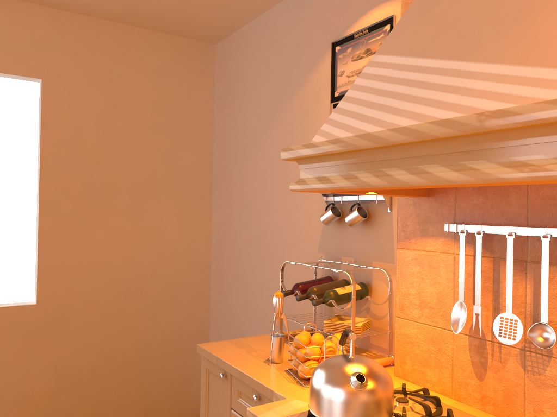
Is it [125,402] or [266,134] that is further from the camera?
[125,402]

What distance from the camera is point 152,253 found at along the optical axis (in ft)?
10.8

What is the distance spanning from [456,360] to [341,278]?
788 millimetres

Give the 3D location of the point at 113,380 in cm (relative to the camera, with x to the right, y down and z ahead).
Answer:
(-107, 113, 315)

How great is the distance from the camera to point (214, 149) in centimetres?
352

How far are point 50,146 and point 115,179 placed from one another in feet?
1.42

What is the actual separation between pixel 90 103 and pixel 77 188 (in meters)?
0.55

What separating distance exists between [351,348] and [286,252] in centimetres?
132

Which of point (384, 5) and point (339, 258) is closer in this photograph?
point (384, 5)

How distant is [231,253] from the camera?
325 centimetres

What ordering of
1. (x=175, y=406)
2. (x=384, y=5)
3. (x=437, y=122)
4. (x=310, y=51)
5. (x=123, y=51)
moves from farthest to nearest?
1. (x=175, y=406)
2. (x=123, y=51)
3. (x=310, y=51)
4. (x=384, y=5)
5. (x=437, y=122)

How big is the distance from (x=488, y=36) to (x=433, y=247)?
793mm

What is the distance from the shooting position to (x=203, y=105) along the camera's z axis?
3479 millimetres

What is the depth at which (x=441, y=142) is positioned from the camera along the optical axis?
1.01 metres

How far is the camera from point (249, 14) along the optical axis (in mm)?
2986

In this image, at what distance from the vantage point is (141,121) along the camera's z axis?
3240mm

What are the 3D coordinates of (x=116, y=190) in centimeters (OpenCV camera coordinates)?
(-106, -12, 315)

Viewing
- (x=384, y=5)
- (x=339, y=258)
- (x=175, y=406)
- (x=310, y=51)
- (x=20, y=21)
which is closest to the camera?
(x=384, y=5)

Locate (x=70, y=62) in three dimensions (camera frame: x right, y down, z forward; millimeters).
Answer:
(-1292, -910, 2996)

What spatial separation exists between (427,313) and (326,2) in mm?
1617

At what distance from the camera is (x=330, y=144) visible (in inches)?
49.9

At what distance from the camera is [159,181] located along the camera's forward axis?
130 inches

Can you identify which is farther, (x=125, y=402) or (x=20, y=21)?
(x=125, y=402)
